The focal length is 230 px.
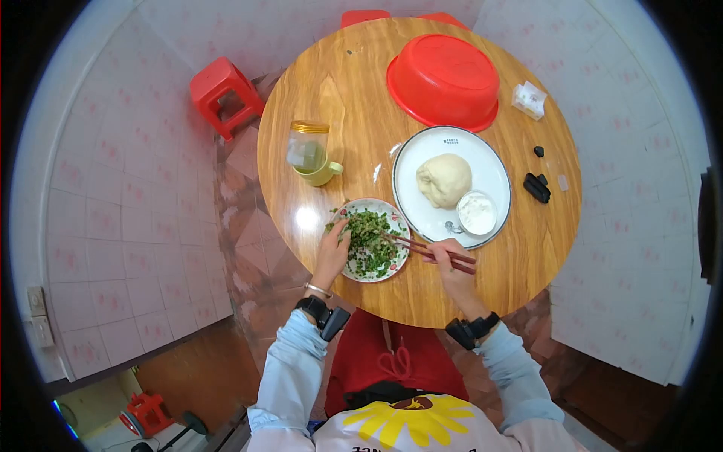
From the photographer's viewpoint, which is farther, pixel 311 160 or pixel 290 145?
pixel 311 160

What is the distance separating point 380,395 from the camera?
0.31 m

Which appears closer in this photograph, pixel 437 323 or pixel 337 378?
pixel 337 378

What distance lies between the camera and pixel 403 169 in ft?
1.91

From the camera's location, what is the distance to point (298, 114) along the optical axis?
0.64 meters

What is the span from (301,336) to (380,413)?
0.593 ft

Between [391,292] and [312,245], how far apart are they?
0.23m

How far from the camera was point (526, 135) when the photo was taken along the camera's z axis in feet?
2.04

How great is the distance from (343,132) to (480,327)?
0.58m

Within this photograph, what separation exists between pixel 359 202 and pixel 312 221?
13.3 centimetres

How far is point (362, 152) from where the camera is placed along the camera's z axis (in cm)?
61.0

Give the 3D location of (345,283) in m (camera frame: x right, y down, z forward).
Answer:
(-0.047, 0.145, 0.577)

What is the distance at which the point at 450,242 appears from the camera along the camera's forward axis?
381mm

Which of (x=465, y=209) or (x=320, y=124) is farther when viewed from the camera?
(x=465, y=209)

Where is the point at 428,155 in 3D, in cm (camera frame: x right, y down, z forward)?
(17.7, -19.4, 60.0)

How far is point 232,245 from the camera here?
133.8 centimetres

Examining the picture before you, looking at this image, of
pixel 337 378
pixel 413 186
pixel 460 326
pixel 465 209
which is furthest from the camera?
pixel 413 186

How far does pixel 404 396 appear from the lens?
30.6 centimetres

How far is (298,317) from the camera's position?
367 mm

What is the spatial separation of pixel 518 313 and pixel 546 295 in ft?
0.89

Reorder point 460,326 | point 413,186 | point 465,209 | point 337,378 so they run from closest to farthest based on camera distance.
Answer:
point 460,326 → point 337,378 → point 465,209 → point 413,186

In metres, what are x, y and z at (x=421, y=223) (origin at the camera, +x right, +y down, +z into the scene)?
(0.143, -0.008, 0.566)

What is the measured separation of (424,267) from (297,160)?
395 mm
